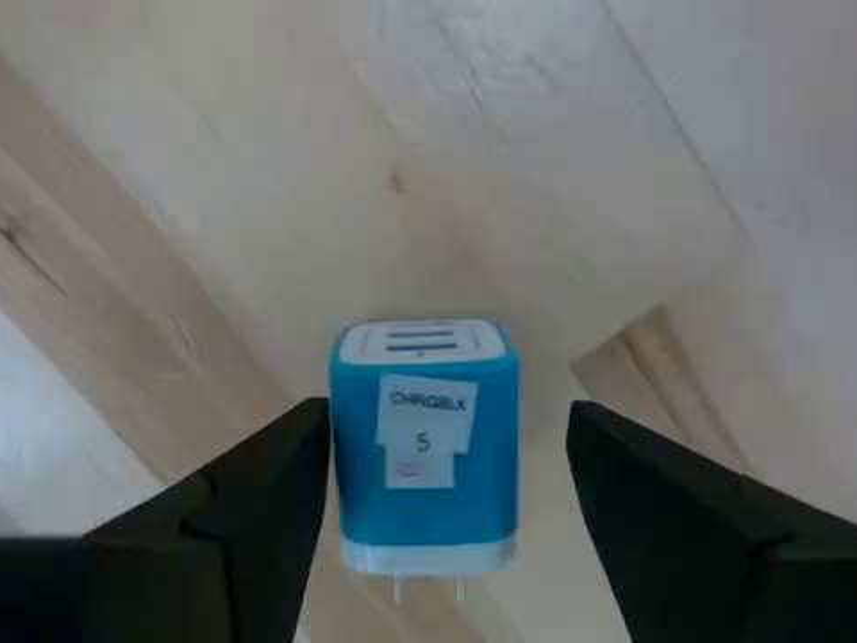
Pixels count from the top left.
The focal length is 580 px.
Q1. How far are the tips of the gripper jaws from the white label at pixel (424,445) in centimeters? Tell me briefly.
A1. About 2.4 centimeters straight-line.

